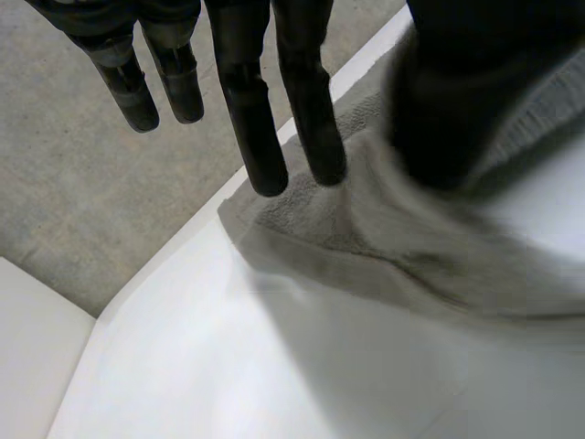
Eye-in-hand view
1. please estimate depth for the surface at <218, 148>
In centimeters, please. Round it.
Roughly 60 cm.
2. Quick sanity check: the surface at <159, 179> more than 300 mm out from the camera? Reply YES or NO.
YES.
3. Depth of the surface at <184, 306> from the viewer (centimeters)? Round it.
Close to 33 cm.
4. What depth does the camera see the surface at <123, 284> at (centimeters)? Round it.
Depth: 60 cm.
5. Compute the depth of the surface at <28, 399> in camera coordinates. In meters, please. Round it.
The camera is 0.37 m from the surface at <28, 399>.
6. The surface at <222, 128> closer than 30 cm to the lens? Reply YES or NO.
NO.
